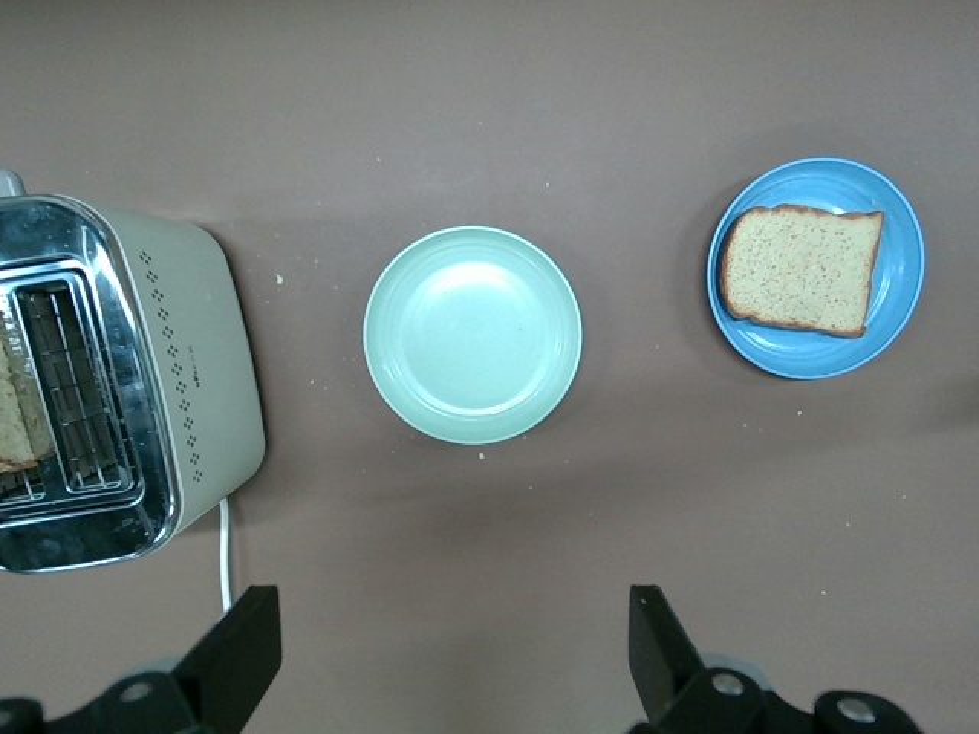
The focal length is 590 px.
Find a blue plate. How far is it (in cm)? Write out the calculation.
Location: (834, 184)
Edge pixels: (816, 158), (816, 378)
Span in pixels = 378 − 158 = 220 px
Physical span ≈ 20.0 cm
Depth = focal length × physical span ÷ span in pixels = 590 × 20.0 ÷ 220 = 53.6 cm
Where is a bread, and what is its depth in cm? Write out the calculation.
Location: (797, 263)
Edge pixels: (724, 252), (871, 275)
Span in pixels = √((871 − 724)² + (275 − 252)²) = 149 px
Physical span ≈ 13.8 cm
Depth = focal length × physical span ÷ span in pixels = 590 × 13.8 ÷ 149 = 54.6 cm
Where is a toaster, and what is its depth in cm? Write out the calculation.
Location: (124, 329)
Edge pixels: (132, 213), (132, 557)
Span in pixels = 557 − 213 = 344 px
Physical span ≈ 23.9 cm
Depth = focal length × physical span ÷ span in pixels = 590 × 23.9 ÷ 344 = 41.0 cm
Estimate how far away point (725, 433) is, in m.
0.58
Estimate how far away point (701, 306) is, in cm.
56.2
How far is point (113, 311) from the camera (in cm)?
37.6
